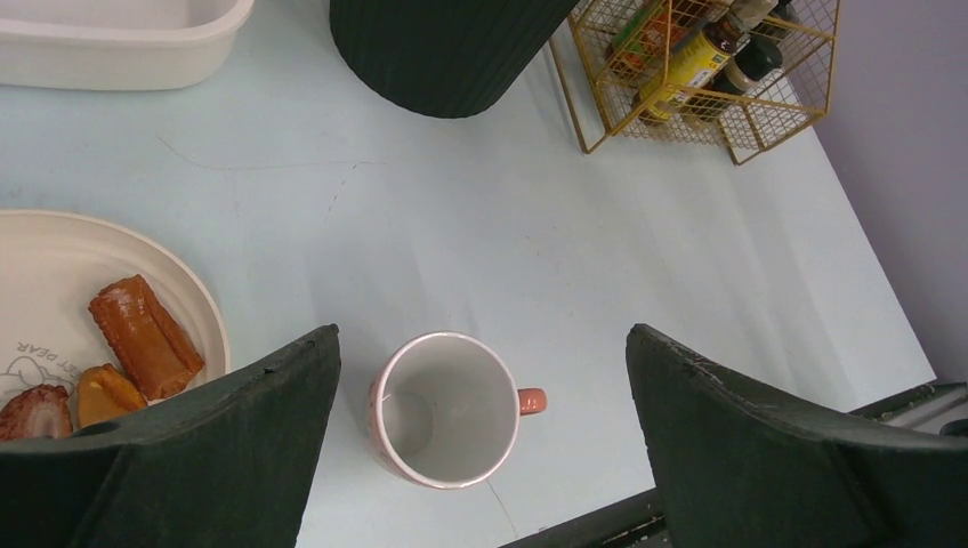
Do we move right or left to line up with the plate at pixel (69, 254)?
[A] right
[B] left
B
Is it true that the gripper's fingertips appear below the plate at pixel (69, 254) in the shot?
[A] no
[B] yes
B
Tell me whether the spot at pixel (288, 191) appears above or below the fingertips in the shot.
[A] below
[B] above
B
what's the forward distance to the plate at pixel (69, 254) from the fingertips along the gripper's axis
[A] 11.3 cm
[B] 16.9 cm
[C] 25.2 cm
A
